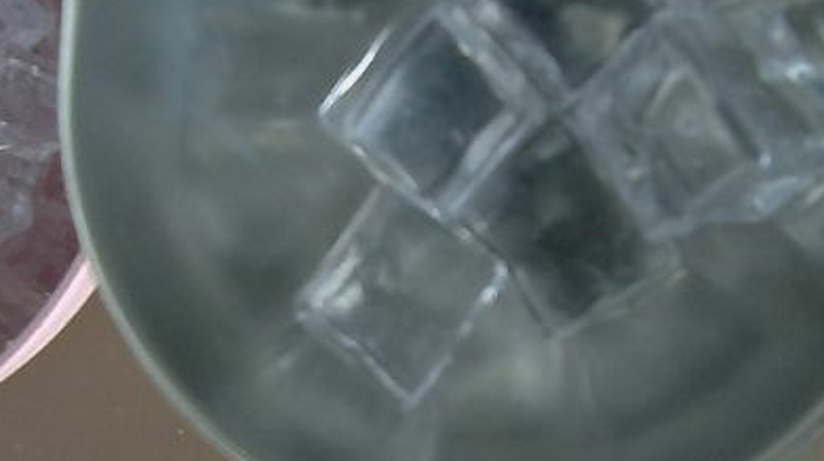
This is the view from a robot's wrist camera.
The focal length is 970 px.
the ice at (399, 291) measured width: 0.018 m
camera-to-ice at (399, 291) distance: 0.107 m
